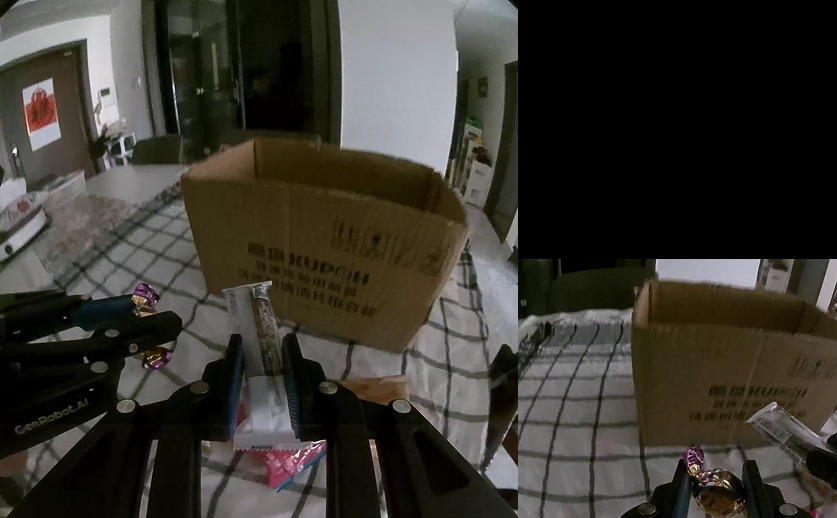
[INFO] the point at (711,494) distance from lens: 0.102 m
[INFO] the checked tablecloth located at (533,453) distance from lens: 0.242 m
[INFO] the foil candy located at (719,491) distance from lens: 0.101 m
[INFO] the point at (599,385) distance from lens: 0.347 m
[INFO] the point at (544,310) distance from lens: 1.457 m
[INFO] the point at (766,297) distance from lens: 0.284 m
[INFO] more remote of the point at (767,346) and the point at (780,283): The point at (780,283)
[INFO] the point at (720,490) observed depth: 0.100 m
